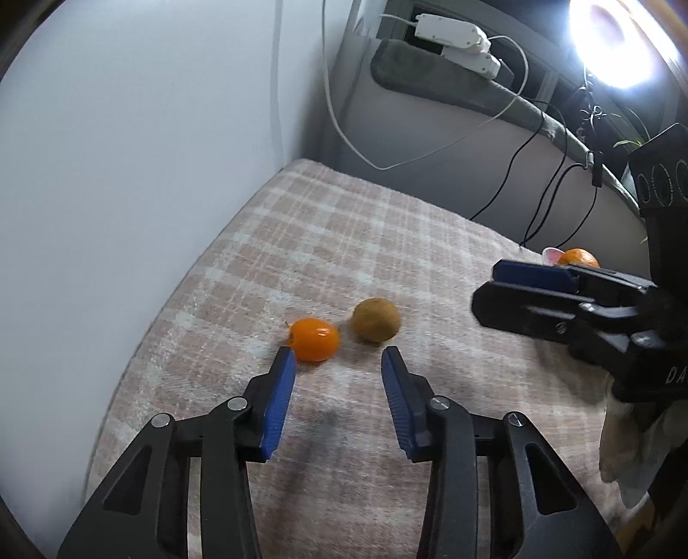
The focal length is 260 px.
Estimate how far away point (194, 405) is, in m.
0.109
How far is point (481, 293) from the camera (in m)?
0.093
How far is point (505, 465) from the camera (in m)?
0.048
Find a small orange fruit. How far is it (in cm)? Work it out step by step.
Pixel: (314, 338)
Edges: (288, 335), (338, 345)
Span in pixels = √((338 − 288)² + (345 − 335)²) = 51 px
Physical span ≈ 2.7 cm
Depth = focal length × physical span ÷ span in pixels = 260 × 2.7 ÷ 51 = 13.8 cm
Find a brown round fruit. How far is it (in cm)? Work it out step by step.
Pixel: (376, 321)
Edges: (352, 328), (398, 312)
Span in pixels = √((398 − 352)² + (328 − 312)²) = 49 px
Physical span ≈ 2.9 cm
Depth = focal length × physical span ÷ span in pixels = 260 × 2.9 ÷ 49 = 15.4 cm
